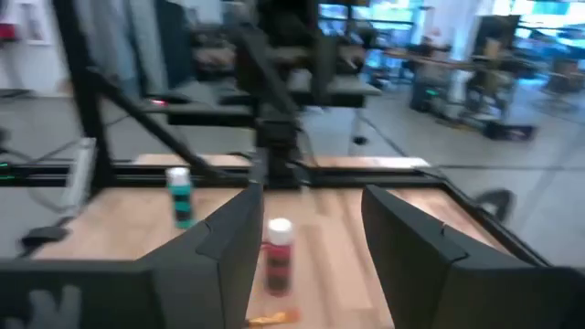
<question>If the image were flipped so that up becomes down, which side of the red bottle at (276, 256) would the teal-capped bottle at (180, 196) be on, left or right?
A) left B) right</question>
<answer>A</answer>
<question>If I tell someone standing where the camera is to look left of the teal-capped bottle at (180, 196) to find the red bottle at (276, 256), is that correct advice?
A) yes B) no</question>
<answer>B</answer>
